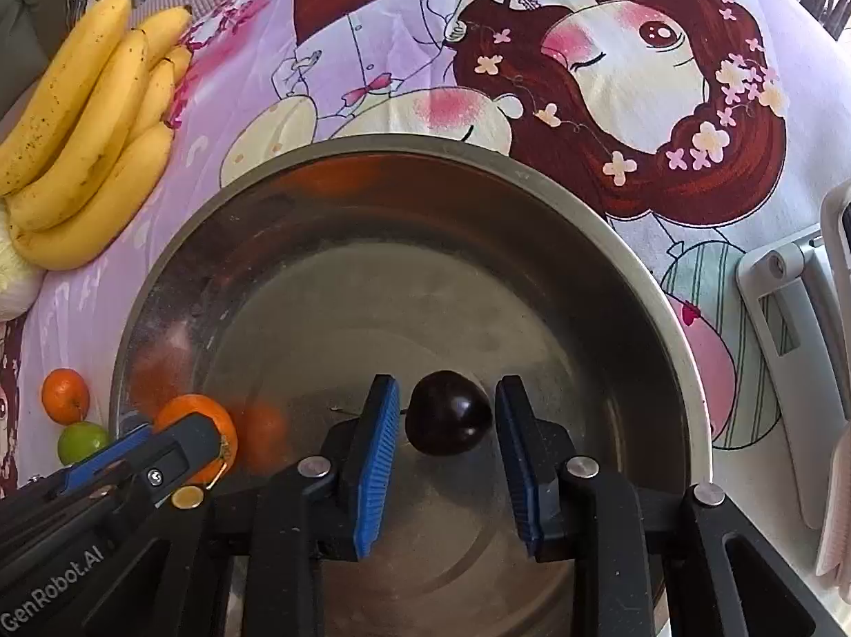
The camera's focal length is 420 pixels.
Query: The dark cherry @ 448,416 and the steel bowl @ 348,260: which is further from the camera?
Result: Measured from the camera, the farther of the dark cherry @ 448,416 and the steel bowl @ 348,260 is the steel bowl.
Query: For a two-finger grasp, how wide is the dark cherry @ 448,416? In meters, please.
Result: The breadth of the dark cherry @ 448,416 is about 0.026 m.
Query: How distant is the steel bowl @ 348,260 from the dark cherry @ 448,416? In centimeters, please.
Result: The distance from the dark cherry @ 448,416 to the steel bowl @ 348,260 is 7.6 cm.
